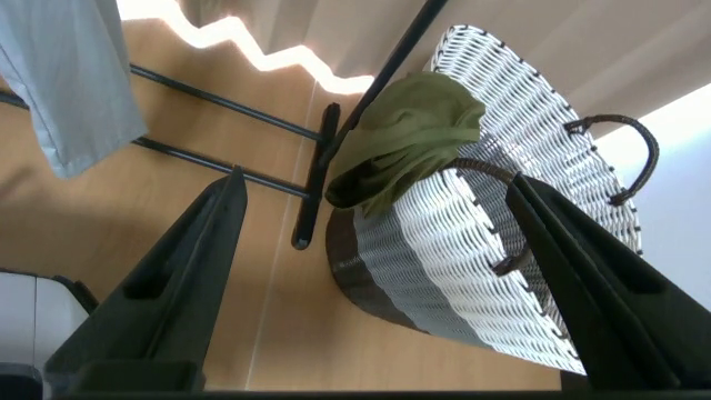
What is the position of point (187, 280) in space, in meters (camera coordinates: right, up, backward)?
(-0.049, -0.023, -0.107)

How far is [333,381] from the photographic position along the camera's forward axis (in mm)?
750

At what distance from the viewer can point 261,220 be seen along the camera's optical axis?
31.00 inches

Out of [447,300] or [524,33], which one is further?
[524,33]

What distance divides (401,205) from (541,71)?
2.095 ft

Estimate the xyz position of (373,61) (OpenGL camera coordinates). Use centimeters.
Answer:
(4.9, 34.5, -89.8)

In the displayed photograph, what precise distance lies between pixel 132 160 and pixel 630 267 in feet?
2.642

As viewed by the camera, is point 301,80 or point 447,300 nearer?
point 447,300

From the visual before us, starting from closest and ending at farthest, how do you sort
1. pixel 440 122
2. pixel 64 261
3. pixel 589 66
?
pixel 440 122, pixel 64 261, pixel 589 66

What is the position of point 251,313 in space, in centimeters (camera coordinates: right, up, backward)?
(-20.6, -22.6, -72.9)

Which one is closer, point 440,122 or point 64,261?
point 440,122

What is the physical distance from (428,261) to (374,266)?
0.472ft

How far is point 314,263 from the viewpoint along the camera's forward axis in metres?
0.811

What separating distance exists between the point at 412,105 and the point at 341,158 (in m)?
0.131

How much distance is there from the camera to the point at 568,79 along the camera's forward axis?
3.019 ft

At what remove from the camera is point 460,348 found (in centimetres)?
89.8

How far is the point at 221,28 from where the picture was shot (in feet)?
2.786

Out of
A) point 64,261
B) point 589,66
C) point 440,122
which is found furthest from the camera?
point 589,66

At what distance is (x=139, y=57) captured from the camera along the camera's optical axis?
76.7 cm

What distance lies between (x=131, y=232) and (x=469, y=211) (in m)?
0.612

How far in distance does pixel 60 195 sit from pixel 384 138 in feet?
1.984

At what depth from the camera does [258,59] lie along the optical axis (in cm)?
88.2

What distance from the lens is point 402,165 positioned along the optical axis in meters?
0.446
